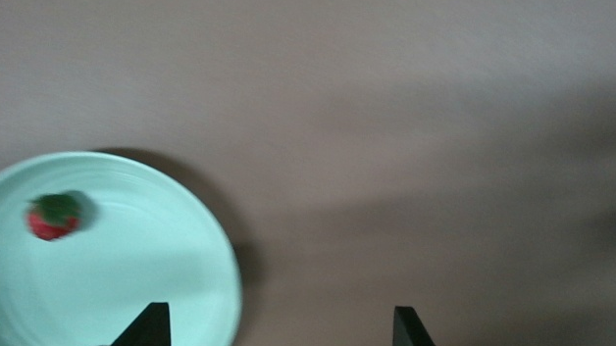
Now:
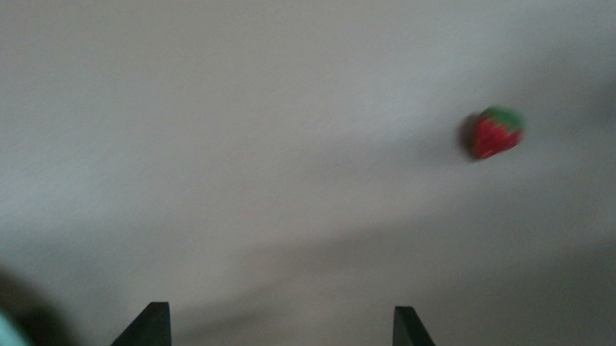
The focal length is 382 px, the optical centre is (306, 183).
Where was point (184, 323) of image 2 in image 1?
[343, 233]
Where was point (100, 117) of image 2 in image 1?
[292, 37]
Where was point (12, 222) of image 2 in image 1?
[208, 127]
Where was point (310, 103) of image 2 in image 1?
[485, 42]
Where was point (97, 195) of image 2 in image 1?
[282, 111]
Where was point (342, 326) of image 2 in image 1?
[478, 252]
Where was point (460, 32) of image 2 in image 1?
out of view
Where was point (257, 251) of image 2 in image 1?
[415, 177]
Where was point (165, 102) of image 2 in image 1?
[351, 28]
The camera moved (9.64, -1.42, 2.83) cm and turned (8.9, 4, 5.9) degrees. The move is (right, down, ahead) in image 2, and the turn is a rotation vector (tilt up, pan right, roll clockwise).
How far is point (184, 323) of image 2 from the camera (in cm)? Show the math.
Match in image 1: (343, 233)
Lens distortion: small
Without the rotation = (343, 233) rotated by (-8.9, -4, -5.9) degrees = (325, 292)
Shift in x = 325 − 184 = 141 px
Pixels from centre = 325 − 306 = 19 px
Depth = (focal length × move right − pixels from centre × move ahead) / shift = (382 × 9.64 − 19 × 2.83) / 141 = (3682.48 − 53.77) / 141 = 3628.71 / 141 = 25.7 cm
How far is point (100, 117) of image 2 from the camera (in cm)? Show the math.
Match in image 1: (292, 37)
Lens distortion: small
Without the rotation = (292, 37) rotated by (-8.9, -4, -5.9) degrees = (255, 104)
Shift in x = 255 − 100 = 155 px
Pixels from centre = 255 − 306 = -51 px
Depth = (focal length × move right − pixels from centre × move ahead) / shift = (382 × 9.64 − (-51) × 2.83) / 155 = (3682.48 − (-144.33)) / 155 = 3826.81 / 155 = 24.7 cm
